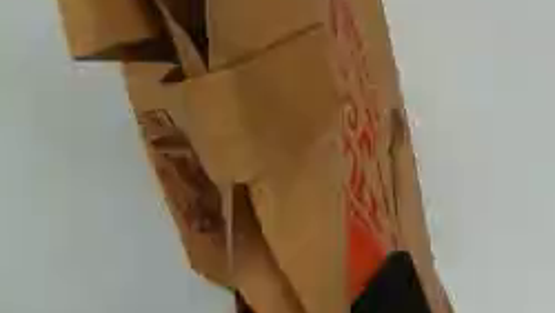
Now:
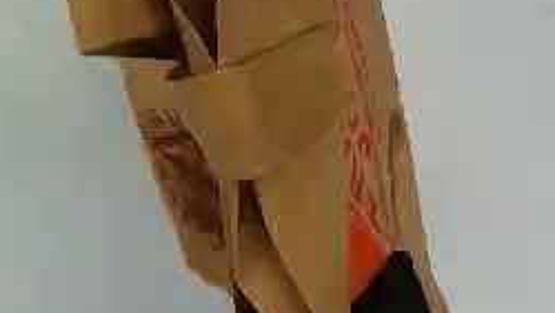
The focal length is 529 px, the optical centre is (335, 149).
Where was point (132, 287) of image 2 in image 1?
[101, 273]
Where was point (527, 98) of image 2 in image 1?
out of view
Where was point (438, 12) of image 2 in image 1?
out of view
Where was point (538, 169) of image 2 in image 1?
out of view
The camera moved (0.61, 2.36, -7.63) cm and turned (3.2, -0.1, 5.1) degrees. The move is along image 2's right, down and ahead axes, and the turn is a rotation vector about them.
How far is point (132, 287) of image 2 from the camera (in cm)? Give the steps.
In image 1: (101, 273)
Lens distortion: small
Without the rotation = (101, 273) rotated by (-3.2, 0.1, -5.1) degrees = (112, 325)
Disparity in y = 325 - 287 = 38 px
Pixels from centre = 325 - 149 = 176 px
Depth = (focal length × move down - pixels from centre × move ahead) / disparity = (529 × 2.36 - 176 × (-7.63)) / 38 = (1248.44 - (-1342.88)) / 38 = 2591.32 / 38 = 68.2 cm
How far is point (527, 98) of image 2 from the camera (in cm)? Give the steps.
In image 1: out of view, so can't triangulate
Depth ≈ 66.9 cm
